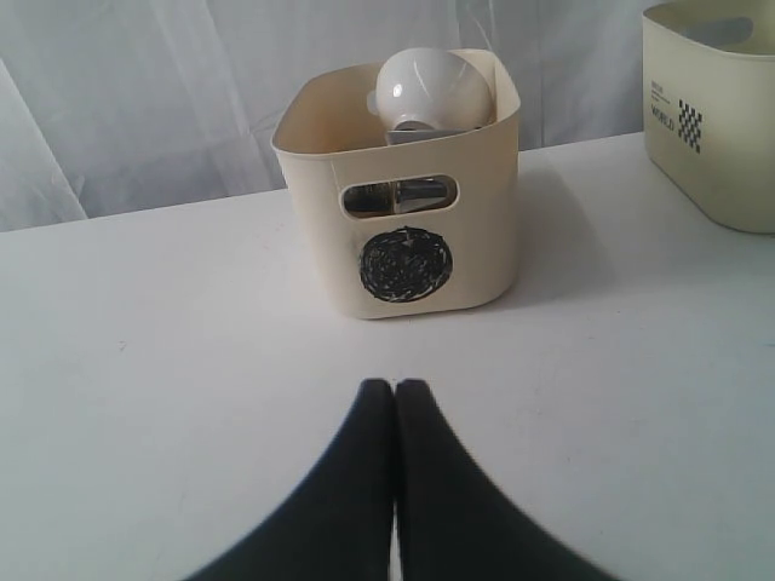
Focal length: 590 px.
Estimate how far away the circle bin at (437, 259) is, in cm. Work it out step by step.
Actual size ~ 15.4 cm
Opposite edges: (295, 204), (516, 171)
Apparent size = sqrt((516 - 295)**2 + (204 - 171)**2) = 223 px
Depth = focal length * actual size / apparent size = 590 * 15.4 / 223 = 40.7 cm
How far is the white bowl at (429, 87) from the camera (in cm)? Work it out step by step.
Actual size ~ 10.2 cm
Opposite edges: (375, 89), (488, 89)
Apparent size = 488 - 375 = 113 px
Depth = focal length * actual size / apparent size = 590 * 10.2 / 113 = 53.3 cm
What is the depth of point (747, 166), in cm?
44.2
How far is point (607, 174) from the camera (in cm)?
62.3
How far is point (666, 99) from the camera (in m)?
0.54
